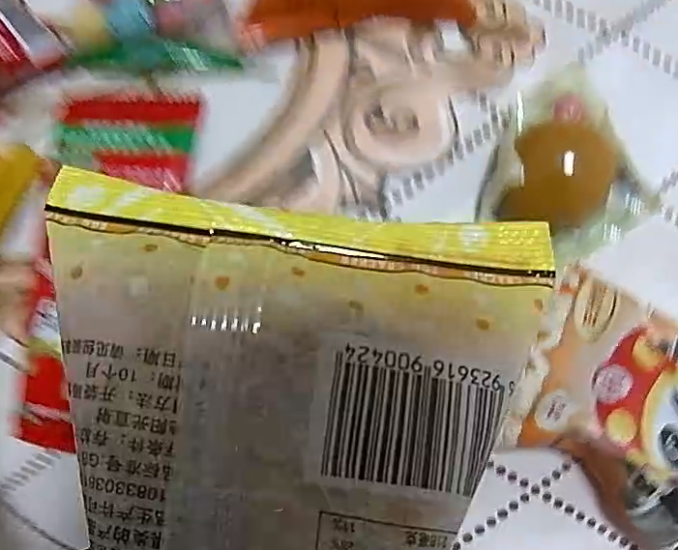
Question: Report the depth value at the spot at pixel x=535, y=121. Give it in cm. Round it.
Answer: 18 centimetres.

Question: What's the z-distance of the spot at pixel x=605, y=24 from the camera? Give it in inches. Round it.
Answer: 7 inches.

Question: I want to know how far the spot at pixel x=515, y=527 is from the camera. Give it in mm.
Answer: 156 millimetres.

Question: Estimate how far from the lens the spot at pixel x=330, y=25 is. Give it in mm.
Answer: 184 millimetres.

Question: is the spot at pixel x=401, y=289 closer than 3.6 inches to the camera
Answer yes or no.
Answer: Yes.

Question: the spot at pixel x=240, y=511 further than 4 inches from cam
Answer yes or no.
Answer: No.

